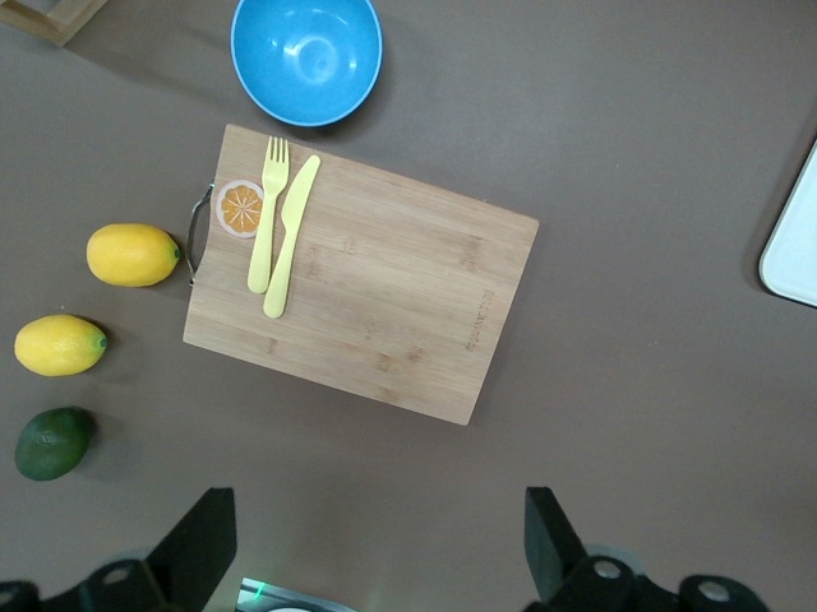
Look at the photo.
Horizontal alignment with the orange located at (239, 200) requires moving which way, left or right?
A) right B) left
Answer: B
How far is it, along the gripper's heading, from the fingertips to the orange located at (239, 200)?
A) 23.0 centimeters B) 15.0 centimeters C) 35.2 centimeters D) 53.8 centimeters
Answer: C
What's the left-right separation from the fingertips to the wooden cutting board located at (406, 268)? I need it in cm.
Answer: 0.3 centimeters to the right
vertical offset of the wooden cutting board from the tool axis in the gripper's own frame?
A) 7.6 centimeters up B) 7.6 centimeters down
Answer: A
The wooden cutting board: how far in front of the fingers, along the direction the hand points?
A) 35.9 centimeters B) 20.9 centimeters C) 7.0 centimeters D) 12.1 centimeters
Answer: A
